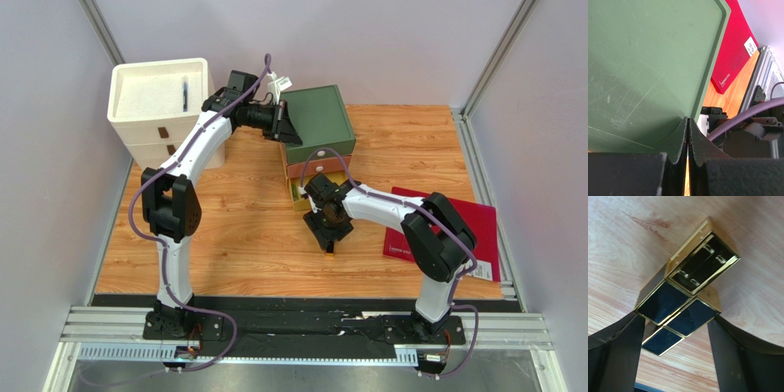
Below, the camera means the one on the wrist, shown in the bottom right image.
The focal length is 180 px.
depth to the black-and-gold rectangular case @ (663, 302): 4.3 in
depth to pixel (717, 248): 3.5 in
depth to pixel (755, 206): 3.8 in
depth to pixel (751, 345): 2.9 in
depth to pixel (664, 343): 5.1 in
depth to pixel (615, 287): 5.3 in
